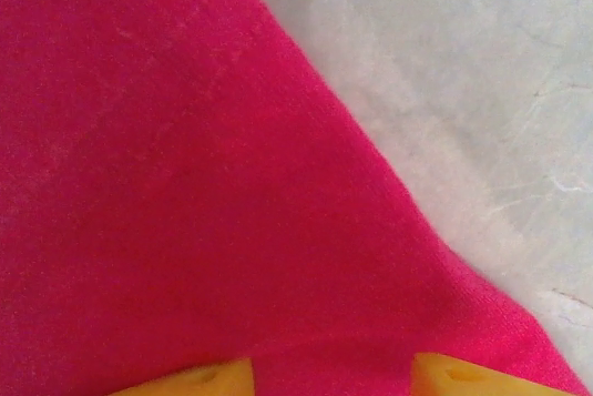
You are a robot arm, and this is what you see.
Seen from the wrist camera, the red cloth at column 190, row 206 sits off the gripper axis vertically, at 39 millimetres up.
The distance from the camera to the red cloth at column 190, row 206 is 77 millimetres.
To line the gripper up with the red cloth at column 190, row 206, it needs to move 25 millimetres left.
